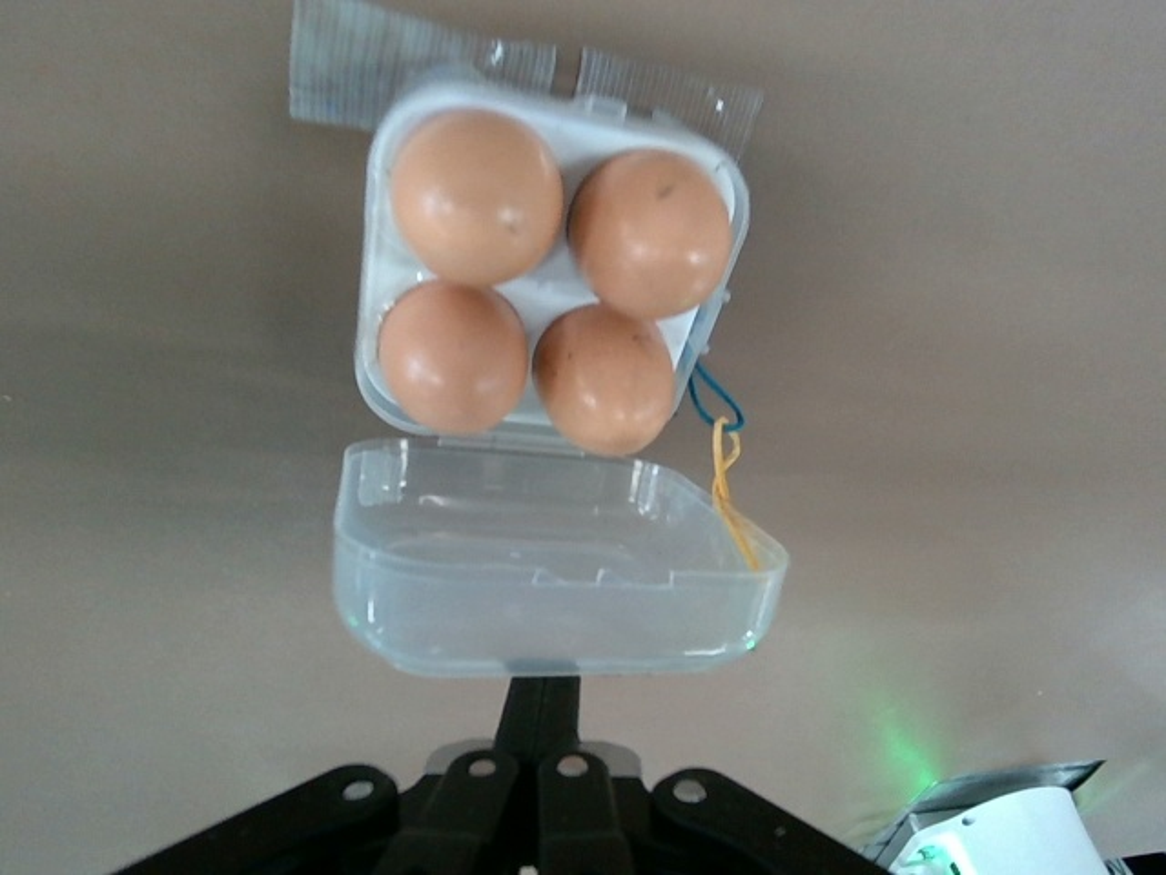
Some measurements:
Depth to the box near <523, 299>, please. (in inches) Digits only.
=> 7.9
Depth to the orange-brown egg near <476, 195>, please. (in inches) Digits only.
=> 6.4
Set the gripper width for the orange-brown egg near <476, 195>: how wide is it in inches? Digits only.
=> 1.6
